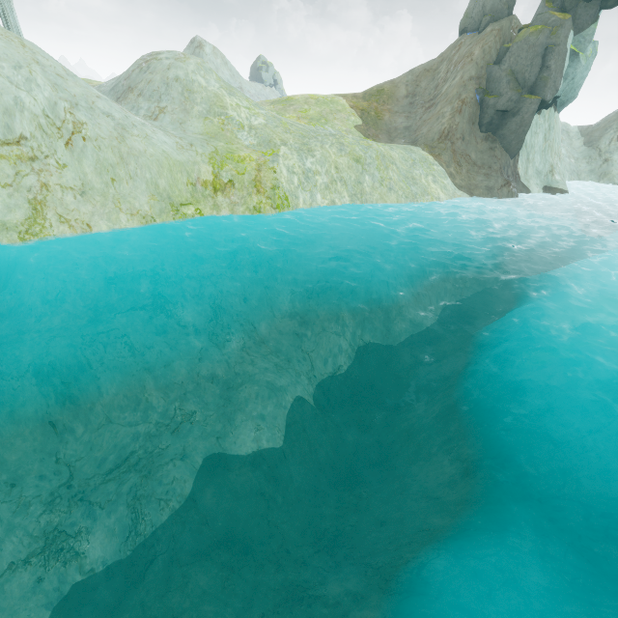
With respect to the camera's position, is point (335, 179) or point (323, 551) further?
point (335, 179)

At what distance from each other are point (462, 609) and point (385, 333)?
14.2 meters

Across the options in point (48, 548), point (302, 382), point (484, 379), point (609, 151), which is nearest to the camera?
point (48, 548)

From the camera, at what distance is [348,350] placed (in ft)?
60.7

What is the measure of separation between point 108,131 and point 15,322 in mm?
9908

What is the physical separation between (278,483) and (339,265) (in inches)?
484

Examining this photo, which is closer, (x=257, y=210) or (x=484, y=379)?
(x=484, y=379)

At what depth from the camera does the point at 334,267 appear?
19094mm

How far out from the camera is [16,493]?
9.95m

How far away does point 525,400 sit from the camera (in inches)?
433

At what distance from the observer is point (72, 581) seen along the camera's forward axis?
972cm

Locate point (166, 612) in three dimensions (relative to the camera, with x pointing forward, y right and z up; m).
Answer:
(8.84, -4.08, -8.69)

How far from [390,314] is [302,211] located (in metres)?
8.80

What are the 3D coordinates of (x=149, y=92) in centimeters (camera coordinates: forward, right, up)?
(2080, -1076, 1459)

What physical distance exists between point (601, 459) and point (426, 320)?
41.3ft

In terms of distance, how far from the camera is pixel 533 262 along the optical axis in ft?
98.2

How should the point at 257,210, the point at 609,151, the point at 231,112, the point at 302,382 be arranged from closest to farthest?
1. the point at 302,382
2. the point at 257,210
3. the point at 231,112
4. the point at 609,151

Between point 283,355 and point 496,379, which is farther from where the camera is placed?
point 283,355

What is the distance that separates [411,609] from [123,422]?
11.1 metres

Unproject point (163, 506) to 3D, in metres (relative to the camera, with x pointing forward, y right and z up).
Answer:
(10.33, -4.86, -6.60)

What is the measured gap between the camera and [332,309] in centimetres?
1831

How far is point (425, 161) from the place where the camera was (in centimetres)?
2808

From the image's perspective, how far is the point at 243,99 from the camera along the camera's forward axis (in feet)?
74.8
